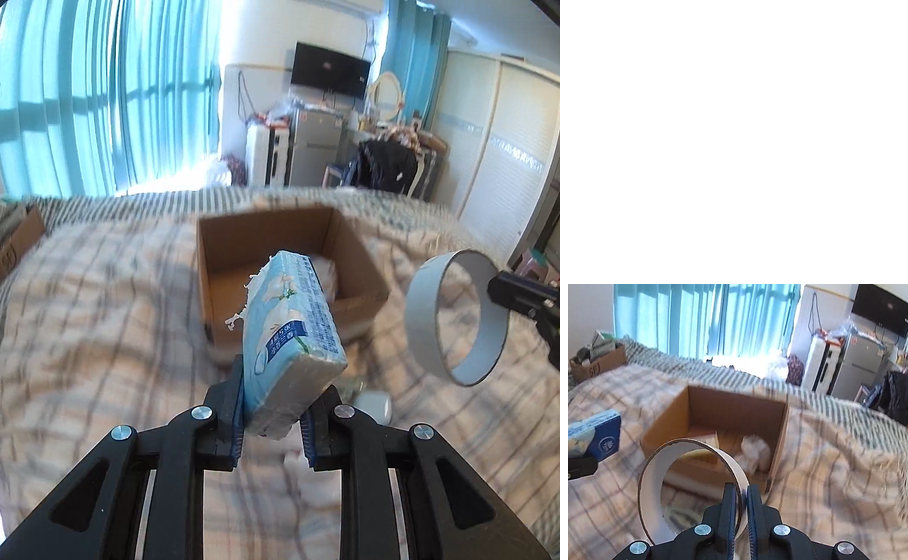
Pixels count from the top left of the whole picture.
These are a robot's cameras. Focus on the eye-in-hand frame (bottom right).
### How far is pixel (644,284) from where the picture was taken?
1.016 m.

### Please estimate how far pixel (859,403) lies from the tape roll at (690,486).
1.729 m.

### Need depth of pixel (616,301) from the camera.
0.881 m.

### Looking at this photo, what's the depth of pixel (574,481)?
0.255 m.

### The tape roll at (690,486) is how far from the camera?
0.333 m.

